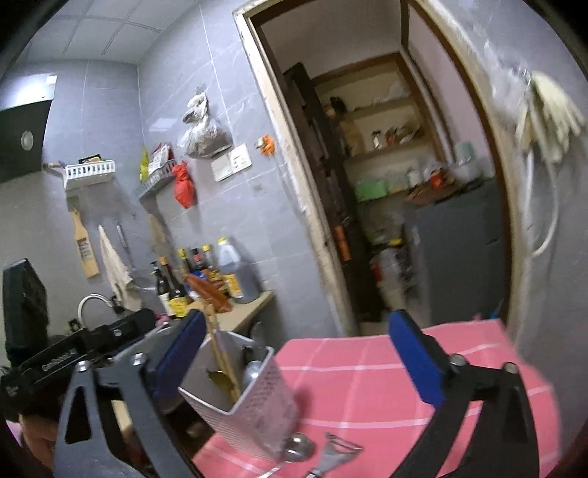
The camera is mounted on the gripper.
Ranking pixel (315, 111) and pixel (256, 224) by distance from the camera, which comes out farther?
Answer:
Pixel (315, 111).
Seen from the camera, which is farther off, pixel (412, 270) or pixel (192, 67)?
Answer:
Pixel (412, 270).
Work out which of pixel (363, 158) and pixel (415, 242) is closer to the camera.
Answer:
Pixel (415, 242).
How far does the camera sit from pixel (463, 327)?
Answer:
30.2 cm.
